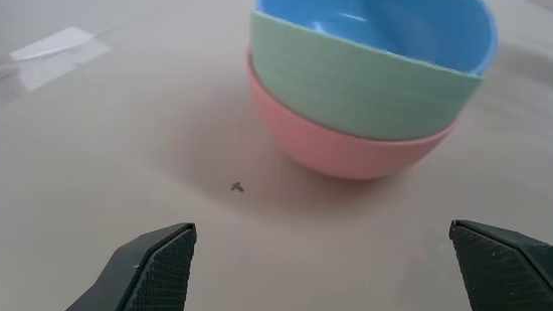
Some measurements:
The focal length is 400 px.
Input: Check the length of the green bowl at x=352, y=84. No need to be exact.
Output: 11 cm.
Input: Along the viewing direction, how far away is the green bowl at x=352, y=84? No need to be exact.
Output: 18 cm.
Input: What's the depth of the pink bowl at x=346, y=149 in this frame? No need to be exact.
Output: 21 cm.
